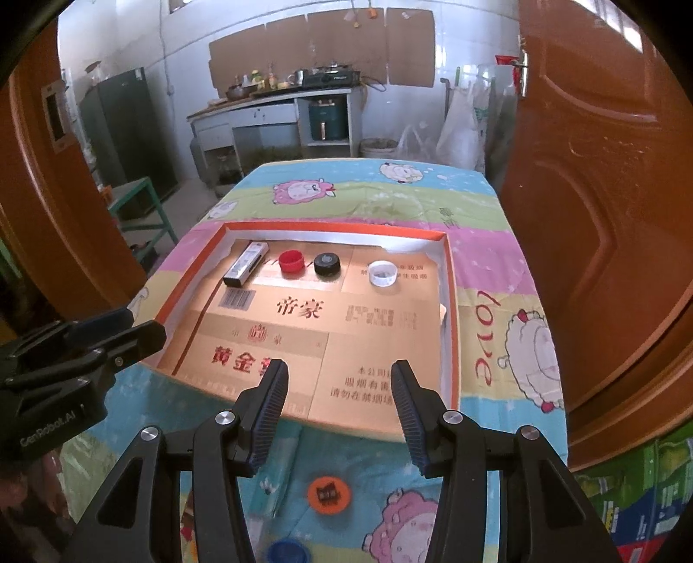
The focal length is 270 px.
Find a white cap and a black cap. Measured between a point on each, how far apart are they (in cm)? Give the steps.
White cap: pixel (382, 273), depth ≈ 28.3 cm
Black cap: pixel (327, 263), depth ≈ 29.5 cm
Difference in the image plane ≈ 6.0 cm
Depth difference = 29.5 − 28.3 = 1.2 cm
Straight-line distance = √(difference in the image plane² + depth difference²) = √(6.0² + 1.2²) = 6.1 cm
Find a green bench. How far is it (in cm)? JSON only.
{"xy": [160, 206], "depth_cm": 131.9}
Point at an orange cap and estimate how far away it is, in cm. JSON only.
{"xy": [328, 494], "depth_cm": 14.9}
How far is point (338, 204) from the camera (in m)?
0.41
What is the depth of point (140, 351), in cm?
11.6
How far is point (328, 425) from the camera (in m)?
0.17
